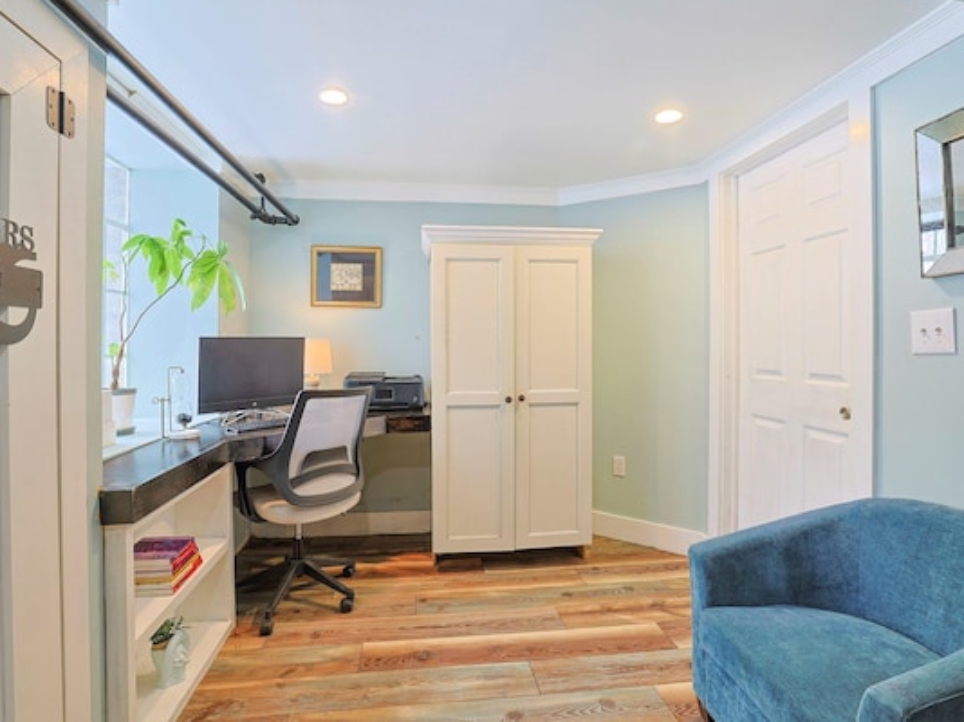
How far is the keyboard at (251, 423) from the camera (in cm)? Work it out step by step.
Edges: (220, 424), (289, 415)
Actual span ≈ 34.3 cm
Span in the image = √((289 − 220)² + (424 − 415)²) = 70 px
Focal length ≈ 470 px
Depth = focal length × actual span ÷ span in the image = 470 × 34.3 ÷ 70 = 230.3 cm
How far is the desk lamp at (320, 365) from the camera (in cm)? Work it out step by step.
Edges: (317, 338), (317, 387)
Actual span ≈ 30.4 cm
Span in the image = 387 − 338 = 49 px
Depth = focal length × actual span ÷ span in the image = 470 × 30.4 ÷ 49 = 291.6 cm
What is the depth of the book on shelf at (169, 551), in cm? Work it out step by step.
Edges: (133, 552), (198, 550)
Actual span ≈ 22.7 cm
Span in the image = √((198 − 133)² + (552 − 550)²) = 65 px
Depth = focal length × actual span ÷ span in the image = 470 × 22.7 ÷ 65 = 164.1 cm
